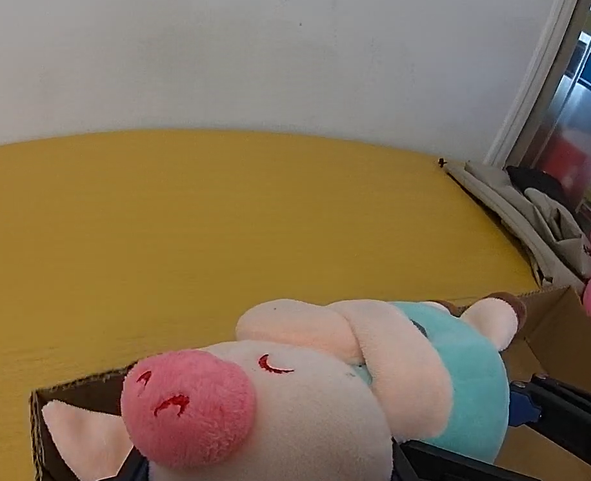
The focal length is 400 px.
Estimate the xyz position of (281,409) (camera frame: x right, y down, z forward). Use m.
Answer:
(-0.003, 0.039, 0.086)

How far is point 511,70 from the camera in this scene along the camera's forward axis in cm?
75.0

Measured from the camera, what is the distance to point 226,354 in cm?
10.4

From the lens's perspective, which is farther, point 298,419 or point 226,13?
point 226,13

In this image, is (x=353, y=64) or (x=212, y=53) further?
(x=353, y=64)

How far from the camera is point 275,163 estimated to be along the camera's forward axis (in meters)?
0.57

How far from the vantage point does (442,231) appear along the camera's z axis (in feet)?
1.79

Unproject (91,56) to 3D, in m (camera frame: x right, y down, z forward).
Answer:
(-0.290, -0.298, 0.500)

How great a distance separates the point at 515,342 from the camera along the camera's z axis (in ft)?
1.24

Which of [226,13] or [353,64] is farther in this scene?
[353,64]

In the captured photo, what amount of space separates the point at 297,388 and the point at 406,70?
0.74 metres

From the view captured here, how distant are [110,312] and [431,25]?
2.340ft

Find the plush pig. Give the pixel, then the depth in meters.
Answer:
(271, 473), 0.076 meters

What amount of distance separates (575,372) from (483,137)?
26.98 inches

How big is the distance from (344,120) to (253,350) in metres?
0.68

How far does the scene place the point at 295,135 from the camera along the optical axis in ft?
2.25

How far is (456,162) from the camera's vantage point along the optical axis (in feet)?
2.56

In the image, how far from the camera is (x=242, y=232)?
1.364 ft
